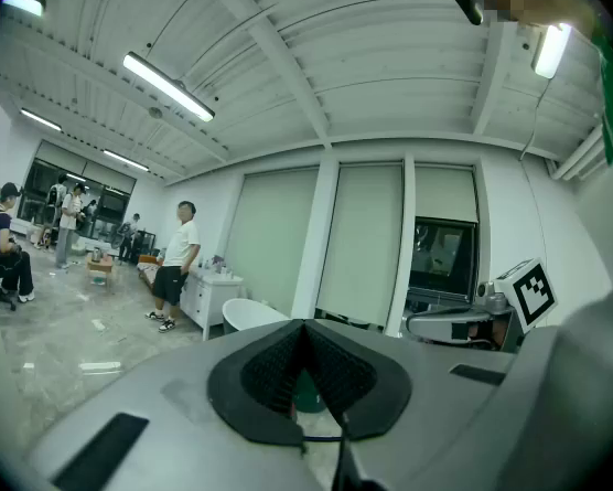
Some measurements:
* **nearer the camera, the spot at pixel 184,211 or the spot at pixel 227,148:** the spot at pixel 184,211
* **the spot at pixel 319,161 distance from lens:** 6.9 feet
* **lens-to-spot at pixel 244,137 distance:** 7.1 feet
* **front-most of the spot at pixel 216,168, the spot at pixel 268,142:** the spot at pixel 268,142
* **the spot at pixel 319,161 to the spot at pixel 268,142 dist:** 2.9 feet
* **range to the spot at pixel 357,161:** 6.3 feet
